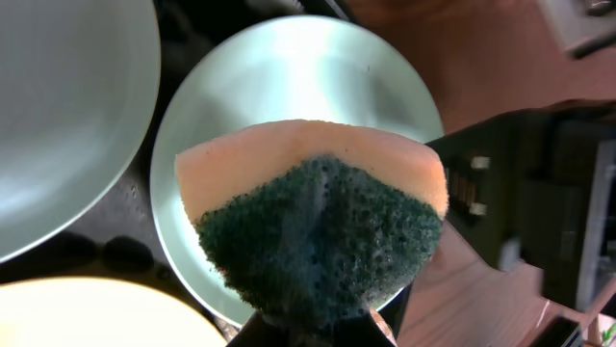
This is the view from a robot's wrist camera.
From the camera, the surface at column 173, row 47 is more distant than the surface at column 520, row 175 by 0.052 metres.
Measured in 3D, the distance from the surface at column 74, row 116 to the surface at column 267, row 69 is 0.099 metres.
Comparing the surface at column 521, row 142 and the surface at column 267, row 69, the smaller distance from the camera belongs to the surface at column 521, row 142.
From where the picture was taken, the surface at column 140, row 235 is about 0.164 metres away.
From the lens, the surface at column 74, row 116 is about 0.141 metres away.
